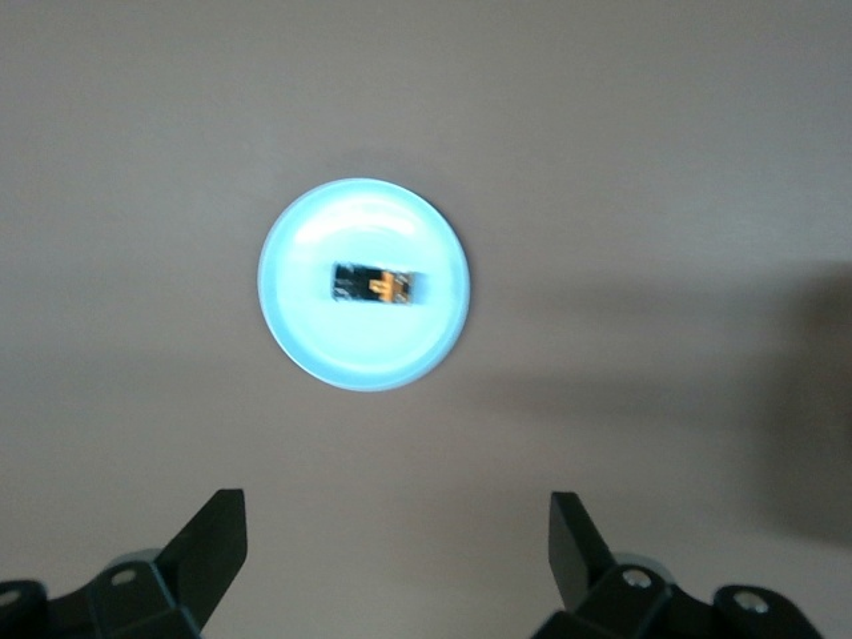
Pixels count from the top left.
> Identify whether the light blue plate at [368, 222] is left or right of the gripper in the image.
Confirmed: left.
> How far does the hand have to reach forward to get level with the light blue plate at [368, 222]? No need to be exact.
About 0.30 m, forward only.
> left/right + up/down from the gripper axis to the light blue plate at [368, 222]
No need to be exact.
It's 0.04 m left and 0.13 m up in the gripper's frame.
